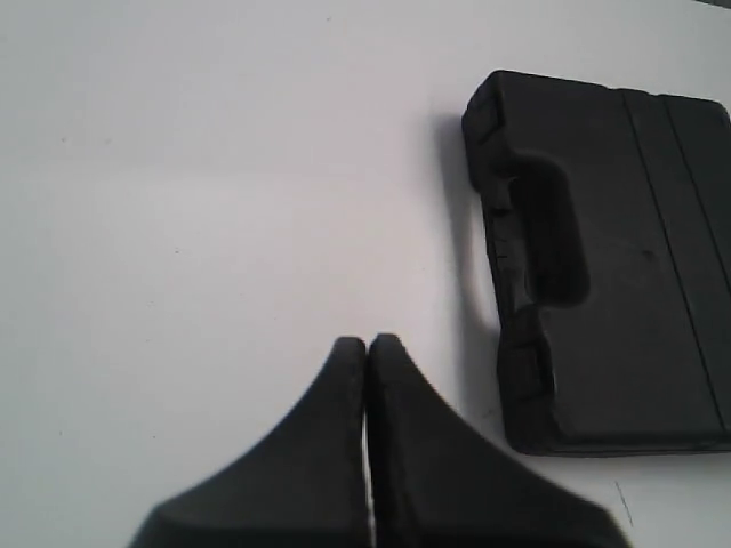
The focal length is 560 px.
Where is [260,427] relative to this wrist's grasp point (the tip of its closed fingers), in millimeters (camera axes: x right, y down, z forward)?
(-61, 71, 206)

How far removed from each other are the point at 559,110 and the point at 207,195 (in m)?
0.263

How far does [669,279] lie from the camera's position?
36.9cm

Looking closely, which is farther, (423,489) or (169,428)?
(169,428)

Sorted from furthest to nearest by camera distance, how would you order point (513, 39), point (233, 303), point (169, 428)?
point (513, 39), point (233, 303), point (169, 428)

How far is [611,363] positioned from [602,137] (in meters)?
0.177

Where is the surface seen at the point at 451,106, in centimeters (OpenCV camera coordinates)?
(7.3, -11.8, 47.0)

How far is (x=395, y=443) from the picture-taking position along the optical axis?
0.075 m

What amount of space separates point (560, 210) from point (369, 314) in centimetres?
14.7

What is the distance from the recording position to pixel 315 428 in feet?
0.258

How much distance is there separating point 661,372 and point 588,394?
0.054 metres

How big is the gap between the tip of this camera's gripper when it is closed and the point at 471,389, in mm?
263

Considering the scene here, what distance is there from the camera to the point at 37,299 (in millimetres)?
328

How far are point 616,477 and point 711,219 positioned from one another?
0.631ft

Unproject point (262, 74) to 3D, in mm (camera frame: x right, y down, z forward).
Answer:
(-79, -135, 437)

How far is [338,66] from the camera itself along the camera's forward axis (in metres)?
0.459

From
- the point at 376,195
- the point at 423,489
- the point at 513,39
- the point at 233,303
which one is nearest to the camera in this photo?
the point at 423,489

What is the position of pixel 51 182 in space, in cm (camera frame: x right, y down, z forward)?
(-19.8, -4.2, 36.1)

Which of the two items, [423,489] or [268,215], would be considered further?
[268,215]

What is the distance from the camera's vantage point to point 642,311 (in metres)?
0.353

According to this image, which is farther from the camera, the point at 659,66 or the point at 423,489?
the point at 659,66

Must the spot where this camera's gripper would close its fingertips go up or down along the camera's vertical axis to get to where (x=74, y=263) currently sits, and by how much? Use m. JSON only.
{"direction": "up", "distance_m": 0.023}

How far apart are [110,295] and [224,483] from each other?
0.307 m

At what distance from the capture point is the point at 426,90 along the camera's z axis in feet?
1.545

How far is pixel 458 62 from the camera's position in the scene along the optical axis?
0.495 metres

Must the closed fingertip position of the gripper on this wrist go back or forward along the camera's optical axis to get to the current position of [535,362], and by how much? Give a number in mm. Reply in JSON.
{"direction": "forward", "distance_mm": 207}

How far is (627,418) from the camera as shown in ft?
1.039
